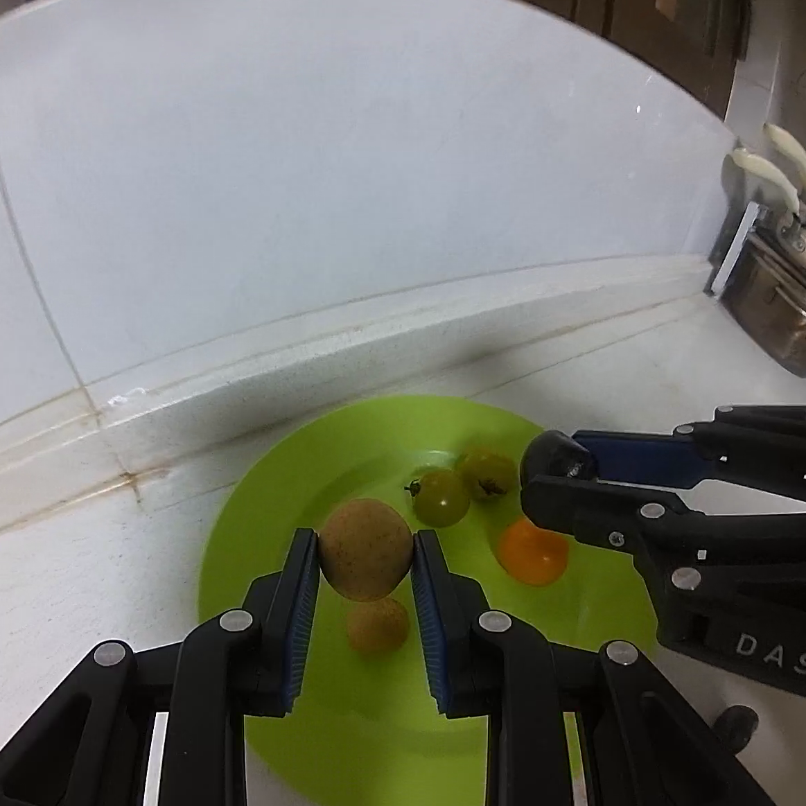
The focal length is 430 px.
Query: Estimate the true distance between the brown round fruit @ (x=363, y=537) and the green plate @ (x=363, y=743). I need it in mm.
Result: 99 millimetres
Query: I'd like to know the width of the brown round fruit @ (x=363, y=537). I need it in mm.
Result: 24 millimetres
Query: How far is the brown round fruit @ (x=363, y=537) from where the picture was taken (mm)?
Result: 107 millimetres
